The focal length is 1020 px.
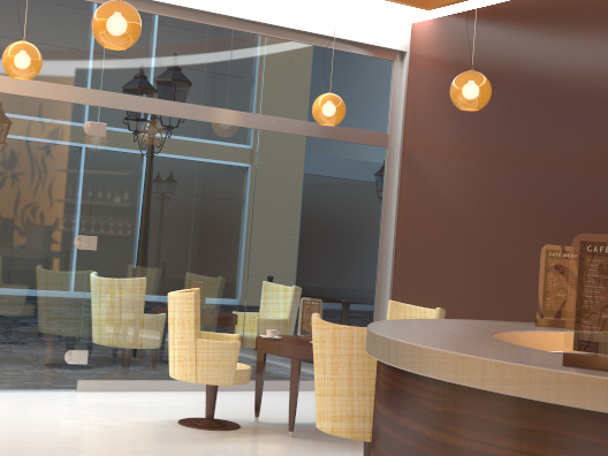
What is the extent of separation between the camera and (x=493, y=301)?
9.34m

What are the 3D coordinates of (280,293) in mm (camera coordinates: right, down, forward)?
(-232, 631, 9930)

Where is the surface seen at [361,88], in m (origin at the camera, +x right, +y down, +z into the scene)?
(0.57, -1.42, 10.40)

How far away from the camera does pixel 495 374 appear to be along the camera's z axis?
3231 millimetres

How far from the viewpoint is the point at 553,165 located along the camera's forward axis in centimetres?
882

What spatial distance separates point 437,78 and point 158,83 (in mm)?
2845

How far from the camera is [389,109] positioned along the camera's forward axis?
34.8ft

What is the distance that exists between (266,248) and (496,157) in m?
2.30

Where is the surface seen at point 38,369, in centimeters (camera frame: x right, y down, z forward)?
(-227, 121, 860)

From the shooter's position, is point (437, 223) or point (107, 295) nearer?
point (107, 295)

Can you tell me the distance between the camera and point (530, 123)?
9103 mm

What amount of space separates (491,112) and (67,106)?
386 cm

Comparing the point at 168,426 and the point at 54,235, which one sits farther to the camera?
the point at 54,235

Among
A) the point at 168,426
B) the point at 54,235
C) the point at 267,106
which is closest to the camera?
the point at 168,426

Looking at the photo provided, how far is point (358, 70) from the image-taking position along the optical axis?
10.4m

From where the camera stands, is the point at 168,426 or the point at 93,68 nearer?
the point at 168,426

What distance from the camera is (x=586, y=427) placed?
3.07 meters

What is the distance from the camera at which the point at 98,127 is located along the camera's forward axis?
8.84 meters

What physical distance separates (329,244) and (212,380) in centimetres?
307

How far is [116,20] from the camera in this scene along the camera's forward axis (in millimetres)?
5857

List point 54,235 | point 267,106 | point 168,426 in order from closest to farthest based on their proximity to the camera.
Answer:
1. point 168,426
2. point 54,235
3. point 267,106

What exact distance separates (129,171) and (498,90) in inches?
135

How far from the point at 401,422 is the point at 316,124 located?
659cm
